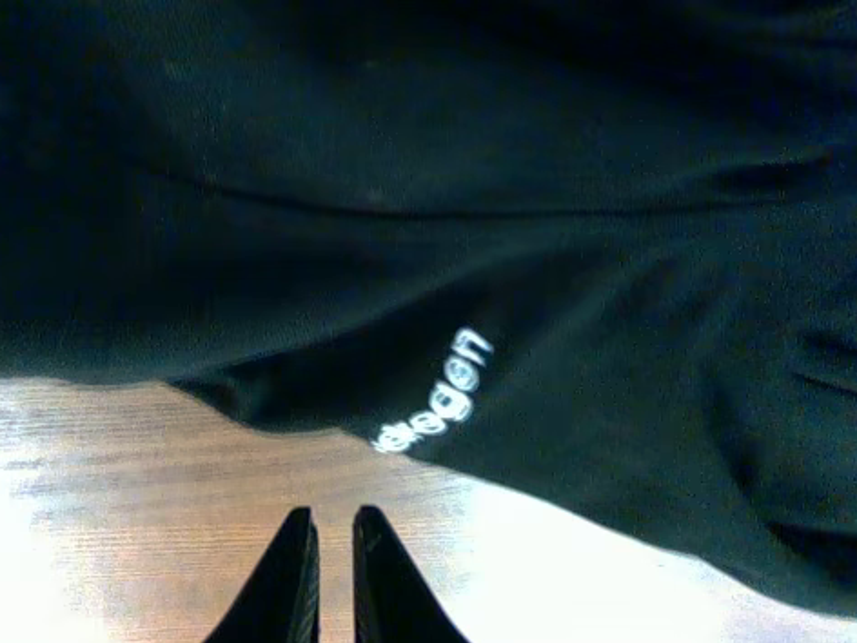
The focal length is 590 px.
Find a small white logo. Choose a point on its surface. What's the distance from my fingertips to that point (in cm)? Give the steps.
Where the fingertips would meet: pixel (335, 537), depth ≈ 9.5 cm
Small white logo: pixel (451, 402), depth ≈ 15.9 cm
Forward = object depth − fingertip depth = 15.9 − 9.5 = 6.4 cm
Right of the fingertips ≈ 3.0 cm
Down from the fingertips ≈ -1.4 cm
Total distance = √(forward² + right² + down²) = √(6.4² + 3.0² + (-1.4)²) = 7.2 cm
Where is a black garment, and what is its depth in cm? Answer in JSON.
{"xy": [365, 215], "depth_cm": 14.8}
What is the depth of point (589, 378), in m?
0.18
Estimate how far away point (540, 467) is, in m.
0.20
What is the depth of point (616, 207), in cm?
15.2
